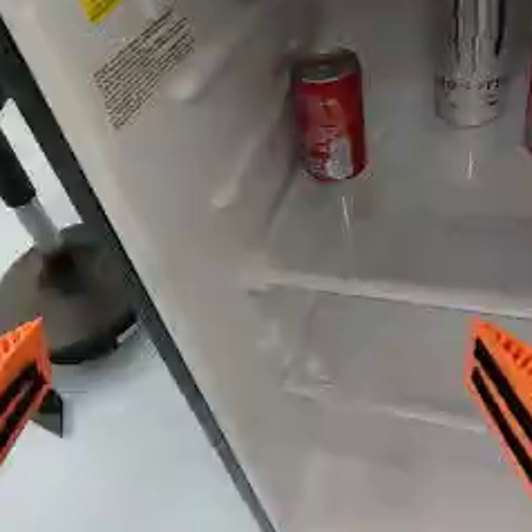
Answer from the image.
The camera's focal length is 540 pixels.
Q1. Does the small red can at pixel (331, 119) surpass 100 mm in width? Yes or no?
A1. no

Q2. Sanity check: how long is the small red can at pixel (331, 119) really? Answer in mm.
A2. about 108 mm

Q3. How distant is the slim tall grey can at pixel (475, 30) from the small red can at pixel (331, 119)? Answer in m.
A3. about 0.135 m

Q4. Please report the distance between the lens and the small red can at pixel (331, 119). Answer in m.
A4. about 0.429 m

